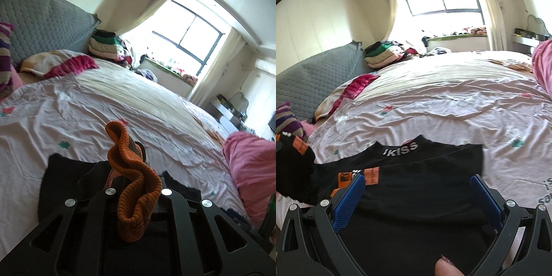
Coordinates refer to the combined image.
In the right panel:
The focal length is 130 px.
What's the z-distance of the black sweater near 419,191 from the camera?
About 23.7cm
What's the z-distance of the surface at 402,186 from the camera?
About 25.4cm
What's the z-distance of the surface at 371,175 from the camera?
About 29.9cm
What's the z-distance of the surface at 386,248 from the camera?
About 16.0cm
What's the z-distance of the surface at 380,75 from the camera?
About 117.9cm
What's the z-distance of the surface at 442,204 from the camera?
About 20.2cm
